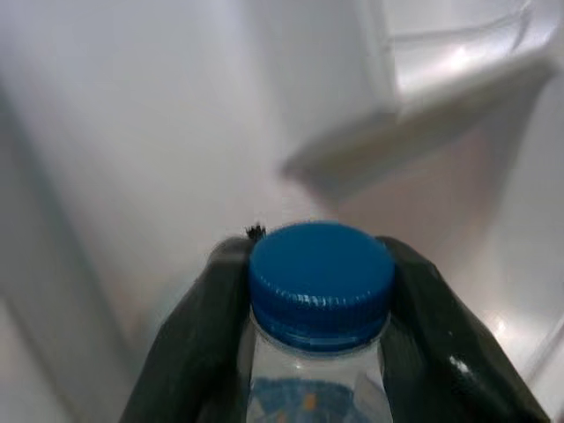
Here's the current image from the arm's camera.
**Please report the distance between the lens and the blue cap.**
6.8 centimetres

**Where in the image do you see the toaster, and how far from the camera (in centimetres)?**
not in view

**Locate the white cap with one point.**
white cap not found

